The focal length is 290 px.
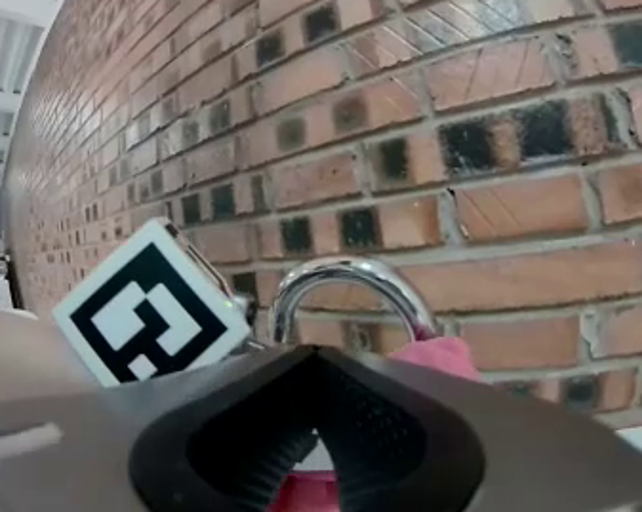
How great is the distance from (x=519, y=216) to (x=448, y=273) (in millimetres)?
80

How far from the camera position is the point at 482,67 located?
200 millimetres

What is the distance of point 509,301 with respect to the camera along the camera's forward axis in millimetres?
233

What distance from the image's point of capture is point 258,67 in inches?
12.33

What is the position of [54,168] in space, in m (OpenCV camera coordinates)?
(-1.106, -0.320, 0.887)

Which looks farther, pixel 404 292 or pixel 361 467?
pixel 404 292

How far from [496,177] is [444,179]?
4.5cm

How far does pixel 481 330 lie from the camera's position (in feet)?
0.819

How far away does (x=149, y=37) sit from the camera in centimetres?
42.7

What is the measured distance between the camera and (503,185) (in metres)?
0.217

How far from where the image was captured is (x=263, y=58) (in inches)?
12.05

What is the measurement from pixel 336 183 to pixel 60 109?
1.286 metres

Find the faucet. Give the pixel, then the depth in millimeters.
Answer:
(345, 271), 212 millimeters

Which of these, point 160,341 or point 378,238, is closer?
point 160,341

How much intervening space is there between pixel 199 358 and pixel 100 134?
79.2cm

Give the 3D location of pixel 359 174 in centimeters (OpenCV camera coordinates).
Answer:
(3.9, -8.2, 27.9)

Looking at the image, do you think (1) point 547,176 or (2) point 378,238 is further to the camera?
(2) point 378,238

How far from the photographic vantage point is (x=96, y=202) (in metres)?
0.637
